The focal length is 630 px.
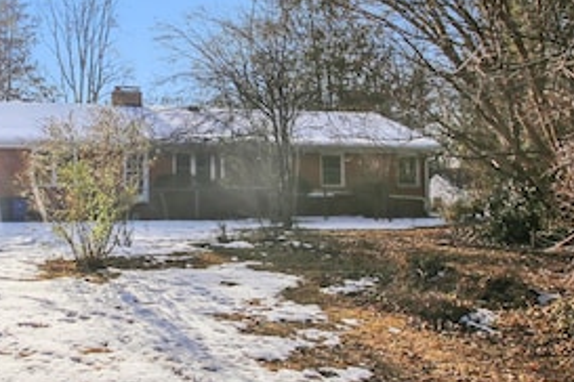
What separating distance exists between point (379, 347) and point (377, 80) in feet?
20.0

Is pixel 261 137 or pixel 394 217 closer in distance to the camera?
pixel 261 137

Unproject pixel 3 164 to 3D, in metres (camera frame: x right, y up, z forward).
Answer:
(-8.39, 0.77, 17.51)

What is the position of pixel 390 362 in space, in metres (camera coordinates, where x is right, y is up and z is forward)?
(0.78, -1.38, 5.48)

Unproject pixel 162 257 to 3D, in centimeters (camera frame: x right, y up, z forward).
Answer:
(-202, -106, 1003)

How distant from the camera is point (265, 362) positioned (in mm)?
5103

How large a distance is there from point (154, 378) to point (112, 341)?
3.14 ft

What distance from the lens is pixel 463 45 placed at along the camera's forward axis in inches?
368

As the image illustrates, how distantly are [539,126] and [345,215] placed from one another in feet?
40.3

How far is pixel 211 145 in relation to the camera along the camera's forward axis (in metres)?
19.0

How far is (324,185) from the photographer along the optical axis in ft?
71.8

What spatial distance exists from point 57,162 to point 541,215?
8.48m

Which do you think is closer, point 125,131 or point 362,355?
point 362,355

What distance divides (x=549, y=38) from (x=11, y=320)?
22.3 ft

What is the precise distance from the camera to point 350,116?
21916 millimetres

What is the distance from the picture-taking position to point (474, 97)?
938cm

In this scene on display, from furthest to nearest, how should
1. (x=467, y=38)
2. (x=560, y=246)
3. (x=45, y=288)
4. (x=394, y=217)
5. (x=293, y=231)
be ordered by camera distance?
(x=394, y=217) > (x=293, y=231) > (x=467, y=38) > (x=45, y=288) > (x=560, y=246)

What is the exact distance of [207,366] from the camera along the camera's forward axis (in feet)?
15.9

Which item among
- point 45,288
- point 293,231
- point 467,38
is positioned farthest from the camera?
point 293,231

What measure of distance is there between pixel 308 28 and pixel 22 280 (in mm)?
8057

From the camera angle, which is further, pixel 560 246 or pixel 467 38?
pixel 467 38

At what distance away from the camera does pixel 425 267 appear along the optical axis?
9091 mm

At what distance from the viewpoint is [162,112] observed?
21.5 m
